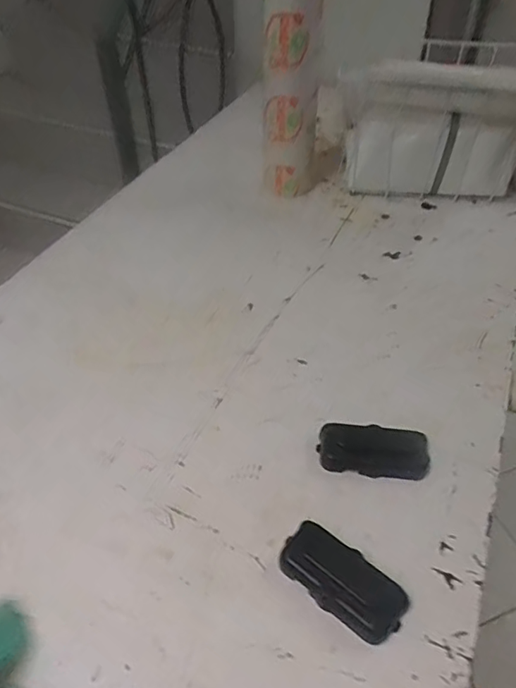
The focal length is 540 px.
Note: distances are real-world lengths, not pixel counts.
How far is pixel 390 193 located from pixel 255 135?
246 millimetres

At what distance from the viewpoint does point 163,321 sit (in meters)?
0.706

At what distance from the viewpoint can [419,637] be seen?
0.429m

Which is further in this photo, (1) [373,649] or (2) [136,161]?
(2) [136,161]

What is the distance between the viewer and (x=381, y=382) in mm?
607

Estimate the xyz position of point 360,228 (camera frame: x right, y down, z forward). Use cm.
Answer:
(16.1, -18.2, 84.2)

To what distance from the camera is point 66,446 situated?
570mm

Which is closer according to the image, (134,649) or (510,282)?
(134,649)

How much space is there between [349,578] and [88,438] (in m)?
0.306

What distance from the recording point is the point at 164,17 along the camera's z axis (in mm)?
1132

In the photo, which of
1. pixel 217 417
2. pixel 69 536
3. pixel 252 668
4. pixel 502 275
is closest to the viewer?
pixel 252 668

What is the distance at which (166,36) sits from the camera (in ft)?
3.723

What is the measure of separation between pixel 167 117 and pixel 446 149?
2.449 ft

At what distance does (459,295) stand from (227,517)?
446 millimetres

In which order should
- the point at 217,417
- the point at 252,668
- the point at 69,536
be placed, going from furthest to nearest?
the point at 217,417
the point at 69,536
the point at 252,668

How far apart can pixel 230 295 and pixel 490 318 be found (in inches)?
13.42

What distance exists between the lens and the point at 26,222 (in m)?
1.872

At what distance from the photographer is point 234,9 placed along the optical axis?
1273mm

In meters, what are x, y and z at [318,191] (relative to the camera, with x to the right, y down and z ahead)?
(0.105, -0.262, 0.923)

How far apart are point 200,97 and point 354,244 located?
2.485 ft

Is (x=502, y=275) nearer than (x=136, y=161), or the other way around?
(x=502, y=275)

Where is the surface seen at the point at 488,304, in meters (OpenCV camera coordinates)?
(0.306, -0.053, 0.712)

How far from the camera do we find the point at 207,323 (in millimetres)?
708
